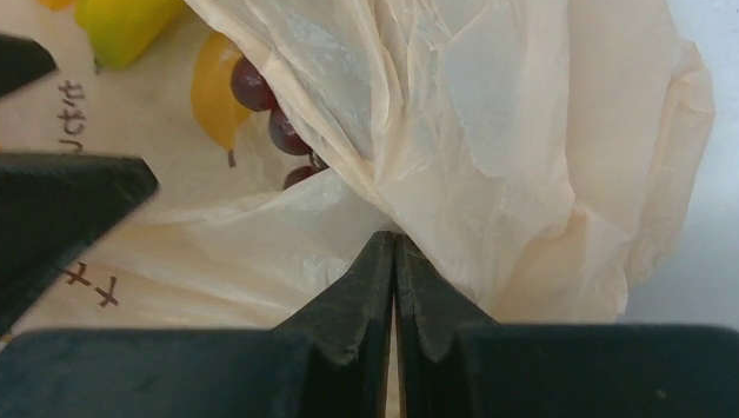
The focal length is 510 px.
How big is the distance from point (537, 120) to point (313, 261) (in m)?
0.080

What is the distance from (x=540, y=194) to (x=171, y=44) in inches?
6.67

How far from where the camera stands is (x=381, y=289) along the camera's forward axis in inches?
3.97

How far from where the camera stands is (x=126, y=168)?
0.454 ft

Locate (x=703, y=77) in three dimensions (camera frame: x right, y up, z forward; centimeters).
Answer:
(12.2, 4.8, 17.6)

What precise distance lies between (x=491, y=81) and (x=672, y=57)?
0.089 meters

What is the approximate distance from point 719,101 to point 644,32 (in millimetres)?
43

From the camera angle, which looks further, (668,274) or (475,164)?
(668,274)

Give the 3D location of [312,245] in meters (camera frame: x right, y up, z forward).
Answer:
(-0.017, -0.011, 0.162)

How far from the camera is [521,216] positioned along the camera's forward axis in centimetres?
14.0

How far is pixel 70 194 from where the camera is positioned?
0.426 feet

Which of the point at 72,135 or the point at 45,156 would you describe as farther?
the point at 72,135

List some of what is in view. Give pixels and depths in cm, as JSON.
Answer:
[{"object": "yellow oval fruit", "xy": [125, 0], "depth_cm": 19.5}]

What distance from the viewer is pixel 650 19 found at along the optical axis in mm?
181

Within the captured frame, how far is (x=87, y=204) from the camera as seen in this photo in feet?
0.441

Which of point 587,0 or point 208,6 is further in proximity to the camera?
point 587,0

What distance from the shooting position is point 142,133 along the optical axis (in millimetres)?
226

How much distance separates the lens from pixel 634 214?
0.164 meters
